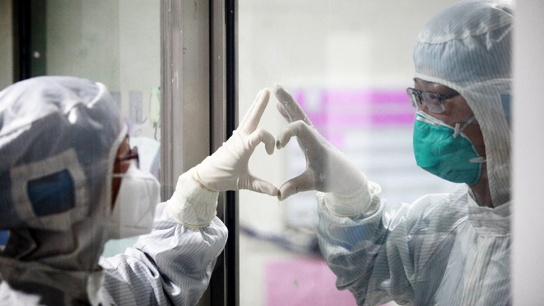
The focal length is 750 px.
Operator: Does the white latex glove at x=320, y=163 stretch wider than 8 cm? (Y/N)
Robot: Y
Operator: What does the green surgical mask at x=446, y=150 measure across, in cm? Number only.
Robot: 12
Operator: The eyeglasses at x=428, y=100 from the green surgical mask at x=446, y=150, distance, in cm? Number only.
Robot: 8
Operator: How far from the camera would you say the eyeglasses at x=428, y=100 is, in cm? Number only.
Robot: 106
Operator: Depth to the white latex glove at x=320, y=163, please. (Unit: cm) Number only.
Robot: 117
